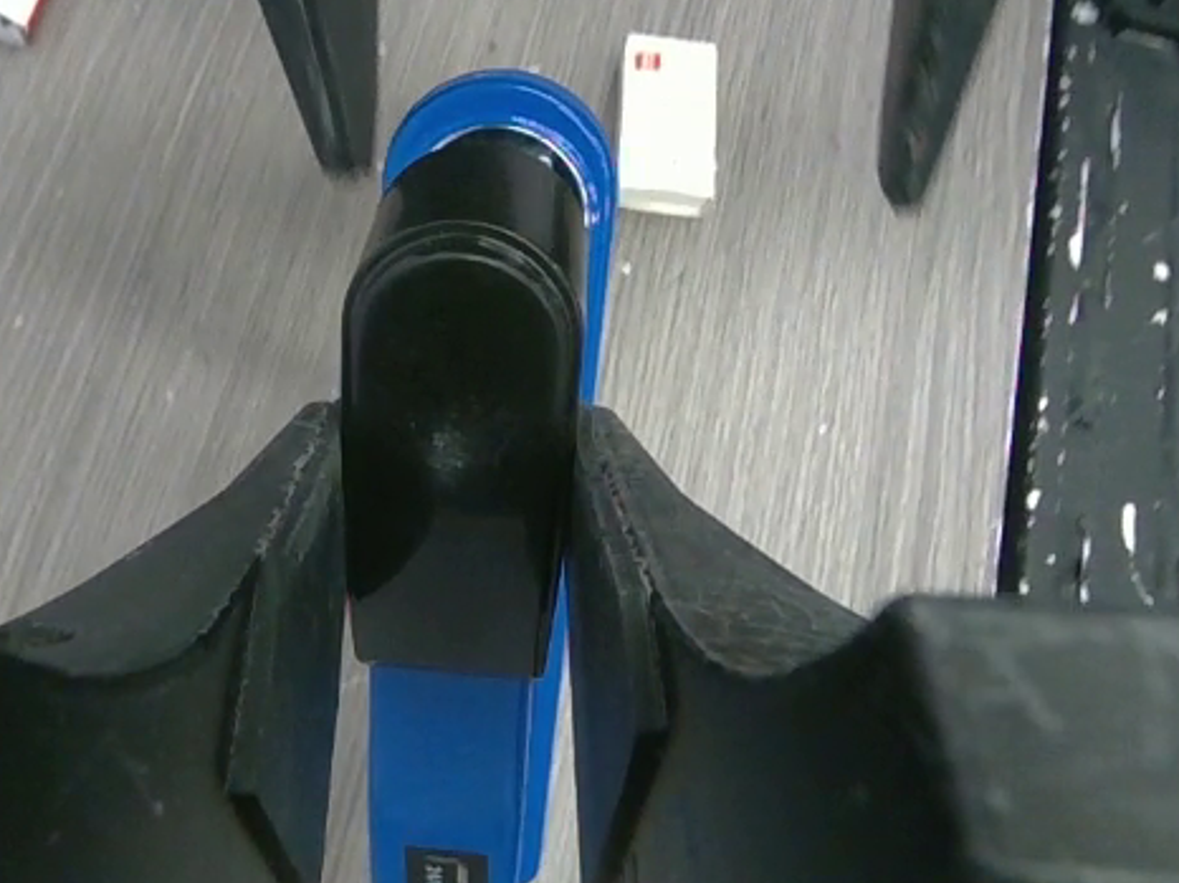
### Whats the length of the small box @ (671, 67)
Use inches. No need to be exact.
2 inches

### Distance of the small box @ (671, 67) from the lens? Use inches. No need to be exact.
14 inches

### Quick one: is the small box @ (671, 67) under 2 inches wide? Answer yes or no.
Yes

